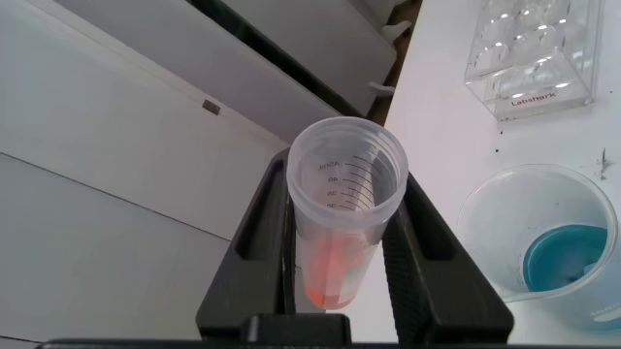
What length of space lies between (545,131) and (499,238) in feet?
0.494

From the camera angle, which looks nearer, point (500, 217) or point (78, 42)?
point (500, 217)

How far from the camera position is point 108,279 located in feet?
2.881

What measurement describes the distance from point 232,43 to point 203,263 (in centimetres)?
69.8

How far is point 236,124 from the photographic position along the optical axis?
822 mm

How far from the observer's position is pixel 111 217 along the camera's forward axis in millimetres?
898

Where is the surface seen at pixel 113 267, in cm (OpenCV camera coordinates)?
(-54.6, 26.7, 88.7)

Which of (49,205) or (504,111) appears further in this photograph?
(49,205)

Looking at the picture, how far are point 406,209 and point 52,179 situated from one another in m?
1.026

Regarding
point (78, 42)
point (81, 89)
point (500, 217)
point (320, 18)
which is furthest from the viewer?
point (320, 18)

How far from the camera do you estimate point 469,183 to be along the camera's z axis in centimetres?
33.2

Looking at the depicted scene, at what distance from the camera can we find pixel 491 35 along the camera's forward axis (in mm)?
314

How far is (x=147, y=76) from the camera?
2.357 feet

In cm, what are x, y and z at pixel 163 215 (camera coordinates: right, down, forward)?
(-43.8, 13.2, 97.2)

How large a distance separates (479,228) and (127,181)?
36.31 inches

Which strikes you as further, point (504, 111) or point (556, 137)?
point (504, 111)

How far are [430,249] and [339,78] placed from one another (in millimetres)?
1599

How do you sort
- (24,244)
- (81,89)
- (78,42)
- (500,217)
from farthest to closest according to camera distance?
(24,244), (81,89), (78,42), (500,217)

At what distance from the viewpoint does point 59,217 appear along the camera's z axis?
2.740ft

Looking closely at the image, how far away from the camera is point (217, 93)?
100.4cm

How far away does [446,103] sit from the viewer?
40.9 centimetres

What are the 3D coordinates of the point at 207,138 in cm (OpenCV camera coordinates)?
(-25.9, -9.4, 83.4)

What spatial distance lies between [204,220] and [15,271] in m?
0.474
